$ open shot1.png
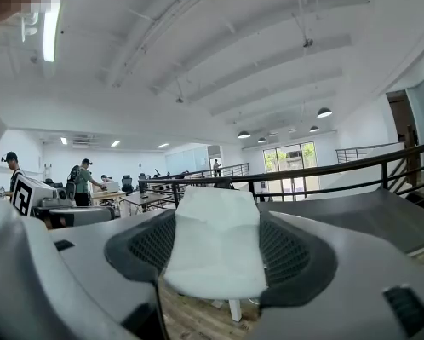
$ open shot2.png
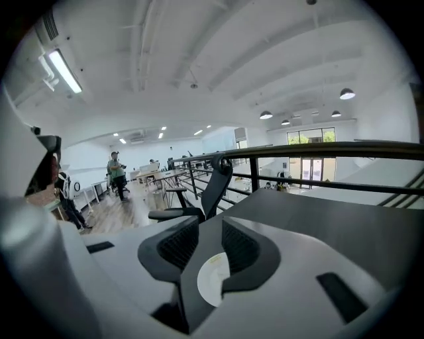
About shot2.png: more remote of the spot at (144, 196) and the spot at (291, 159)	The spot at (291, 159).
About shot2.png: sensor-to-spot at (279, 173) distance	7.32 m.
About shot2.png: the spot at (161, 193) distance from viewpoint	3.17 m.
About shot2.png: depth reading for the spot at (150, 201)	2.60 m.
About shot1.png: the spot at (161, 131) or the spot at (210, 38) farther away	The spot at (161, 131).
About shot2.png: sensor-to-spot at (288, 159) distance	6.70 m.
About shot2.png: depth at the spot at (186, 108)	3.36 m.
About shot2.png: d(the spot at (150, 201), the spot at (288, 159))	8.99 m.
